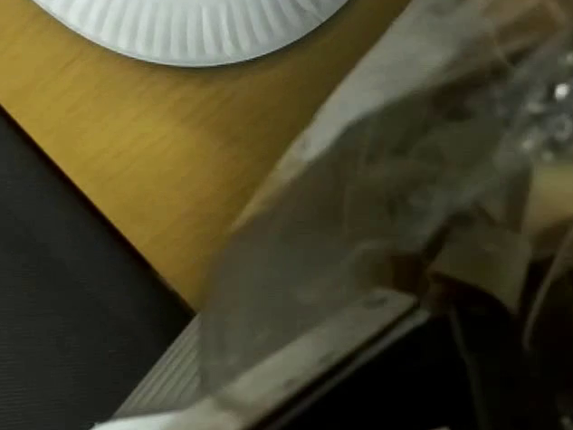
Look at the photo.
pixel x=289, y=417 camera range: 9.7 cm
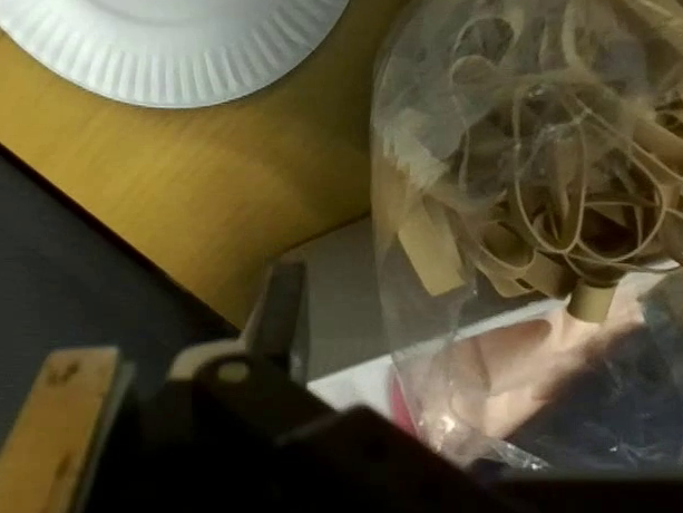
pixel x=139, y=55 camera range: 45.2 cm
